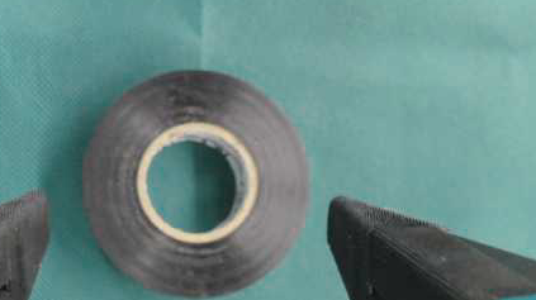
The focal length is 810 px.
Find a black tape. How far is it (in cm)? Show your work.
Location: (167, 263)
Edges: (196, 71), (196, 296)
Size in the image = 296 - 71 = 225 px
Actual size ~ 7.0 cm
Depth = focal length * actual size / size in the image = 810 * 7.0 / 225 = 25.2 cm
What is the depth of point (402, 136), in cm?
27.6
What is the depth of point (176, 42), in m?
0.271
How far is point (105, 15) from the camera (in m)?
0.269
